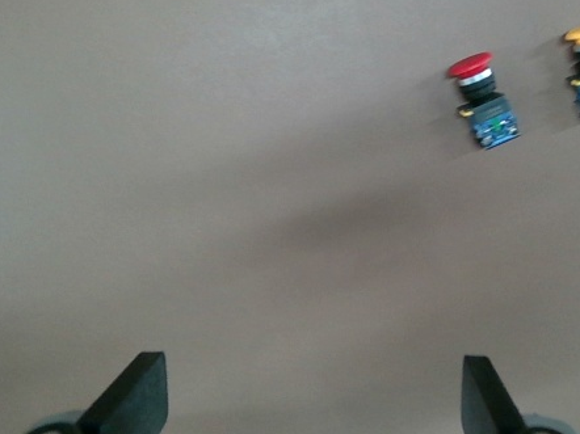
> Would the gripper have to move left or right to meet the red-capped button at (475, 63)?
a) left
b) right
b) right
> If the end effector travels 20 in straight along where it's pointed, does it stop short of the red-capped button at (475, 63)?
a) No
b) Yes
a) No
